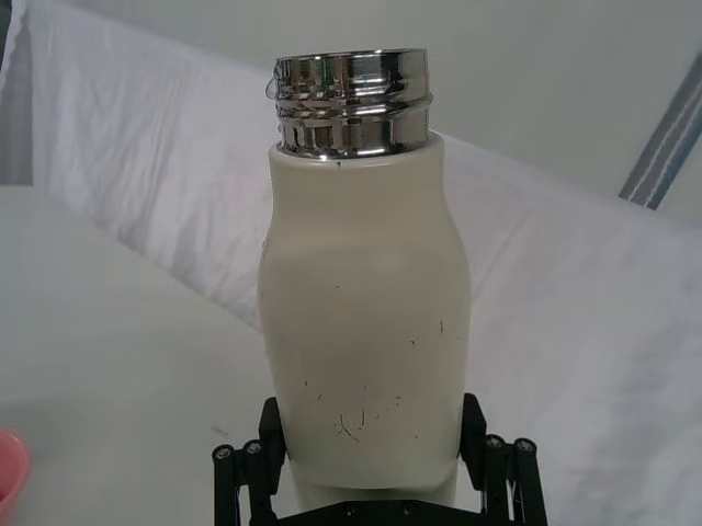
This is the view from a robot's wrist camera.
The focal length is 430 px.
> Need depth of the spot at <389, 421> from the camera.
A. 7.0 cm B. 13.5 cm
B.
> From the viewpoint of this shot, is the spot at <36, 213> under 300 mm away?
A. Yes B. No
B.
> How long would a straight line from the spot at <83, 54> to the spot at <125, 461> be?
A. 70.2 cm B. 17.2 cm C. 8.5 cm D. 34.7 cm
A.
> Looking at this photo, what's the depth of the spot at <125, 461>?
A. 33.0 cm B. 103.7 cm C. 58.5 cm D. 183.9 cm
A.
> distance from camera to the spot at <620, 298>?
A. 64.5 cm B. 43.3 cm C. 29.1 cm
B.
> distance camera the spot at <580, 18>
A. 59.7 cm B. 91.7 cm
A.
